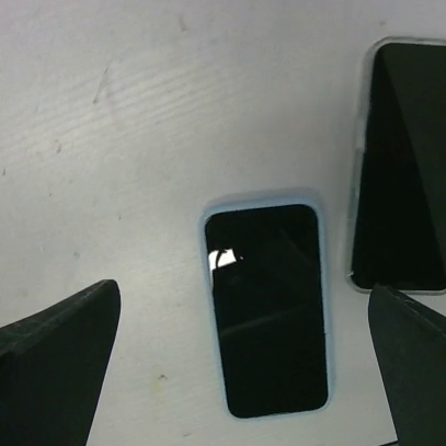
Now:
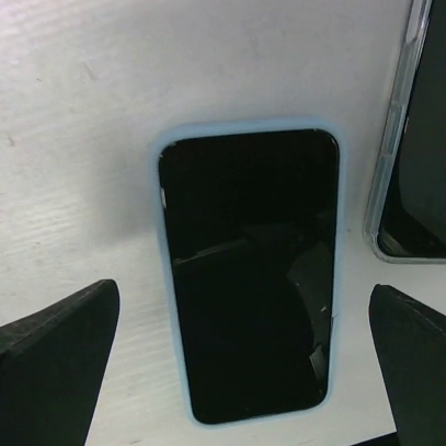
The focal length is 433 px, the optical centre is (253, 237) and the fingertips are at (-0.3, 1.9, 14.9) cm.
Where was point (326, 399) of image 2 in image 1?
[327, 403]
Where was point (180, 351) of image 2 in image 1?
[219, 359]
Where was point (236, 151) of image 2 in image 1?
[252, 220]
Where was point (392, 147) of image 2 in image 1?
[353, 213]
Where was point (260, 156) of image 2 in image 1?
[267, 222]
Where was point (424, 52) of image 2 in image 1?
[366, 155]
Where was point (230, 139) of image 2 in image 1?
[248, 212]
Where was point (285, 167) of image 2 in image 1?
[283, 229]
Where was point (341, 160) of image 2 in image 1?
[319, 223]
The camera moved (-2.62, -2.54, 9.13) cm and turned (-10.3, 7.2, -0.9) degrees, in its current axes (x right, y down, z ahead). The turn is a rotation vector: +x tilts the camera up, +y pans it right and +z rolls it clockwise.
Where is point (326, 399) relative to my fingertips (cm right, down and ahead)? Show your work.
Match in image 1: (327, 403)
Lens distortion: small
Without the rotation = (327, 403) rotated by (10.3, -7.2, 0.9) degrees = (268, 318)
Disparity in y = 318 - 399 = -81 px
Pixels from centre = 318 - 237 = 81 px
Depth = (focal length · move down - pixels from centre · move ahead) / disparity = (433 · (-2.54) - 81 · 9.13) / (-81) = (-1099.82 - 739.53) / (-81) = -1839.35 / (-81) = 22.7 cm
Right of the camera = (x - centre x) · depth / focal length = (326 - 253) · 22.7 / 433 = 3.8 cm
Down from the camera = (y - centre y) · depth / focal length = (399 - 237) · 22.7 / 433 = 8.5 cm
From the fingertips = (right, down, depth) - fingertips = (3.8, 8.5, 22.7) - (-0.3, 1.9, 14.9) = (4.1, 6.6, 7.8) cm
Would closing now pinch that exact spot? no
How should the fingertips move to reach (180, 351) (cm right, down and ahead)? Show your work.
Match in image 1: (219, 359)
Lens distortion: small
Without the rotation = (219, 359) rotated by (10.3, -7.2, 0.9) degrees = (164, 279)
Disparity in y = 279 - 351 = -72 px
Pixels from centre = 279 - 237 = 42 px
Depth = (focal length · move down - pixels from centre · move ahead) / disparity = (433 · (-2.54) - 42 · 9.13) / (-72) = (-1099.82 - 383.46) / (-72) = -1483.28 / (-72) = 20.6 cm
Right of the camera = (x - centre x) · depth / focal length = (180 - 253) · 20.6 / 433 = -3.5 cm
Down from the camera = (y - centre y) · depth / focal length = (351 - 237) · 20.6 / 433 = 5.4 cm
From the fingertips = (right, down, depth) - fingertips = (-3.5, 5.4, 20.6) - (-0.3, 1.9, 14.9) = (-3.2, 3.5, 5.7) cm
Would closing now pinch that exact spot? no
